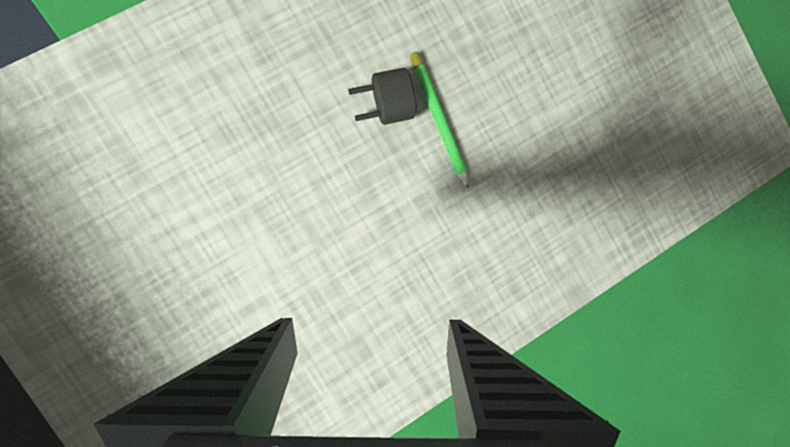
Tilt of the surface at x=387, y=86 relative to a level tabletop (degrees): 1 degree
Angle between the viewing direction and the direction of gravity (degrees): 7 degrees
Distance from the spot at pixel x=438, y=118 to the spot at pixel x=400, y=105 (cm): 4cm
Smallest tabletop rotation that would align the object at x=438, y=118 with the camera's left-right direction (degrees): 67 degrees
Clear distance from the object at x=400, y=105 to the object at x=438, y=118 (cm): 1cm
